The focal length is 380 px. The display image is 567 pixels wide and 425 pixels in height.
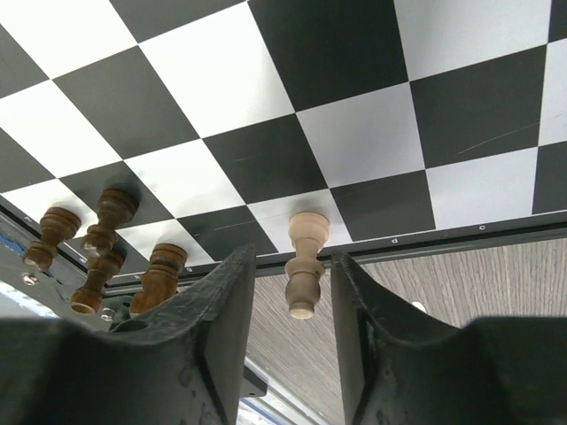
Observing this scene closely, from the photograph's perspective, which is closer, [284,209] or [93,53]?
[93,53]

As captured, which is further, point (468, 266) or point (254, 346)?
point (254, 346)

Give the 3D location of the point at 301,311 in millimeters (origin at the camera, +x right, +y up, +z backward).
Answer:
(6, -34, -133)

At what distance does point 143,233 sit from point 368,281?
0.391 feet

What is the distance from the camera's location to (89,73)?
122mm

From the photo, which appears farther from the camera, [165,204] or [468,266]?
[468,266]

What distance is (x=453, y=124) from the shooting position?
0.12m

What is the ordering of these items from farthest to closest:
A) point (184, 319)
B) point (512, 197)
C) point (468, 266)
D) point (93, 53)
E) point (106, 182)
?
point (468, 266), point (106, 182), point (512, 197), point (93, 53), point (184, 319)

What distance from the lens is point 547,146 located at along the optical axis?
120 mm

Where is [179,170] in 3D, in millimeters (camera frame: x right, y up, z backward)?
(-40, 16, -149)

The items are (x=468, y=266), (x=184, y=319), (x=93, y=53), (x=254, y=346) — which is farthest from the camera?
(x=254, y=346)

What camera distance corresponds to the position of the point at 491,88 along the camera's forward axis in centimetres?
10.9

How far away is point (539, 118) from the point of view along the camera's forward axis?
11.3 cm

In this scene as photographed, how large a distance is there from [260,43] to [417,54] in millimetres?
44

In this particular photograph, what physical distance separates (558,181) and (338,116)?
8.2cm

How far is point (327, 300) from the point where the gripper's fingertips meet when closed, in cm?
10.9

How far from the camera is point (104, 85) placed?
12.4 centimetres

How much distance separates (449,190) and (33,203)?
0.18 metres

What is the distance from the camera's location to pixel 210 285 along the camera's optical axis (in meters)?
0.10

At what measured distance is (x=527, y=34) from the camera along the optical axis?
0.316 ft

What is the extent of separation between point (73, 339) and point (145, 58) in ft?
0.33

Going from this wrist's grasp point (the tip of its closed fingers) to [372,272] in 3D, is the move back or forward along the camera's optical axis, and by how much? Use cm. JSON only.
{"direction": "forward", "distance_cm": 7.0}

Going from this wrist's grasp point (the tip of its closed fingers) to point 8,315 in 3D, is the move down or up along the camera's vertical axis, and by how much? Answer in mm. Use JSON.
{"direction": "down", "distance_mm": 67}

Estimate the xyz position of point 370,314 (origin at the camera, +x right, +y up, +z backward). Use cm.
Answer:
(1.9, -2.2, -8.1)

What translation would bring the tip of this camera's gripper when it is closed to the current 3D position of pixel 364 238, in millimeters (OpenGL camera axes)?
(33, 6, -17)

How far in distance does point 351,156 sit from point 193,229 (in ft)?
0.27

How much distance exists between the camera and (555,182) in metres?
0.13
